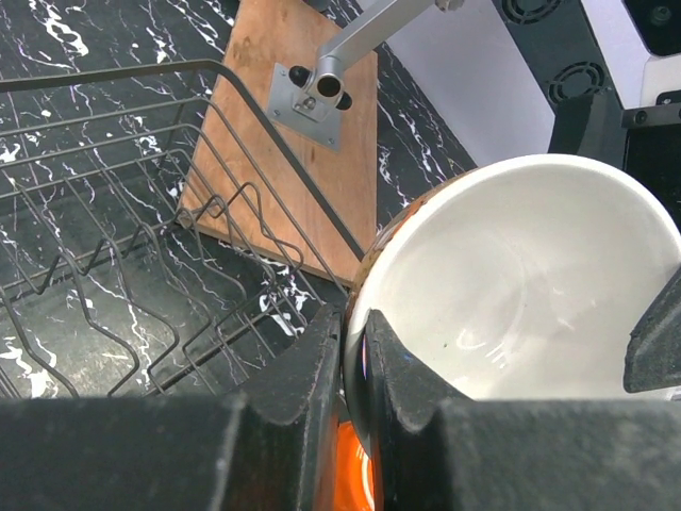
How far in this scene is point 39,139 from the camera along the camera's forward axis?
0.383 meters

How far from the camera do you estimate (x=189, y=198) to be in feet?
1.399

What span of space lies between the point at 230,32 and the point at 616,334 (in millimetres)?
576

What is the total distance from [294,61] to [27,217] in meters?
0.385

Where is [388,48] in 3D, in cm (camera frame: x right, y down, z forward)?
(8.7, -36.7, 81.5)

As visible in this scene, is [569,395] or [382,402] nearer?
[382,402]

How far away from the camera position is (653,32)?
0.653ft

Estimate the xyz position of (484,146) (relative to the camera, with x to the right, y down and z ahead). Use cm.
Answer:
(25.8, -19.5, 81.3)

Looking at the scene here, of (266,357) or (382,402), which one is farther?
(266,357)

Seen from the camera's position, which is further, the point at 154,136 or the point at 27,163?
the point at 154,136

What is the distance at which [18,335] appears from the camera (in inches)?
12.42

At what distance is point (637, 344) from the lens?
5.03 inches

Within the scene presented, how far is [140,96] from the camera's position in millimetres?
461

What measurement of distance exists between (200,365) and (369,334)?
29.8 cm

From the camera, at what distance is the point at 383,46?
0.808m

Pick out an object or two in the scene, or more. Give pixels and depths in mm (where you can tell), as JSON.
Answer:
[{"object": "orange mug", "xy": [349, 468]}, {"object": "dish rack", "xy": [77, 160], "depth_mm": 394}, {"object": "white-and-tan bowl", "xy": [512, 276], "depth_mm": 162}, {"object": "brown wooden board", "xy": [279, 128]}]

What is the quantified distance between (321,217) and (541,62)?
0.894 ft

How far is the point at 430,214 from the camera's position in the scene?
0.120 meters
